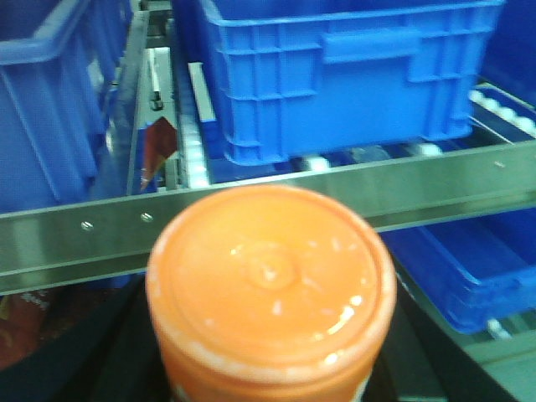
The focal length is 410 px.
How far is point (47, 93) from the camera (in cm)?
36.7
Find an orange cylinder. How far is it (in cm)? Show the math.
Pixel: (272, 282)
Opposite edges: (147, 293), (394, 293)
Apparent span = 394 - 147 = 247 px
Real span ~ 5.0 cm
Depth = focal length * real span / apparent span = 410 * 5.0 / 247 = 8.3 cm
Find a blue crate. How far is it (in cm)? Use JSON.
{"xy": [473, 265], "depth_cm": 92.6}
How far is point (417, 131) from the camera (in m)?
0.520
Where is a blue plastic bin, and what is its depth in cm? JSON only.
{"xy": [62, 46], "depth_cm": 36.0}
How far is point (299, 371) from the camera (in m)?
0.071
